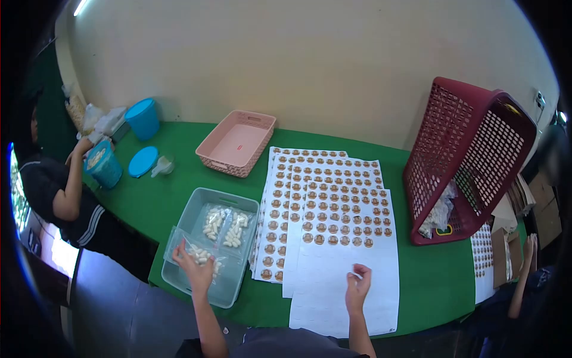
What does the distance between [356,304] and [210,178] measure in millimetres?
639

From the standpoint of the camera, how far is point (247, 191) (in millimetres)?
623

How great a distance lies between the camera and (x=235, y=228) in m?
0.521

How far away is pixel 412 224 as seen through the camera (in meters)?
0.492

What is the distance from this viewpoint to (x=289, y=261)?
0.478 meters

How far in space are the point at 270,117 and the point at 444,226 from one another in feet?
2.830

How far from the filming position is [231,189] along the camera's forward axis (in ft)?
2.083

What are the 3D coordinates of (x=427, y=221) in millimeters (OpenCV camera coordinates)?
(485, 171, 497)

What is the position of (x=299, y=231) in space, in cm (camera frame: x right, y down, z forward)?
(2.6, 17.7, 53.9)

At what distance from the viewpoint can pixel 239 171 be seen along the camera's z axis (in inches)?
24.42

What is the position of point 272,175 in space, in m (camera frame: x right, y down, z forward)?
(-0.067, 0.007, 0.664)

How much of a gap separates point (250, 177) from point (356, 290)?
0.507m

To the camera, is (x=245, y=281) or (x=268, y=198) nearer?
(x=245, y=281)

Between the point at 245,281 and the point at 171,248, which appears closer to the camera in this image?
the point at 171,248

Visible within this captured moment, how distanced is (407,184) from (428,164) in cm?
17.8

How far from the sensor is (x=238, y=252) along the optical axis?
48.1 centimetres

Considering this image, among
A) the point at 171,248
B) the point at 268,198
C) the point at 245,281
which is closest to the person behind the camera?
the point at 171,248

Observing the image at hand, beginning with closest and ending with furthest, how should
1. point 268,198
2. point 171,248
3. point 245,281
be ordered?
point 171,248 < point 245,281 < point 268,198

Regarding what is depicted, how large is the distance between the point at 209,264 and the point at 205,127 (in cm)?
64.4

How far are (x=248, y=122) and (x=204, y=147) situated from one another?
0.262 m

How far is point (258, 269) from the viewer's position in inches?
18.00

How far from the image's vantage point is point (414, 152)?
0.558m
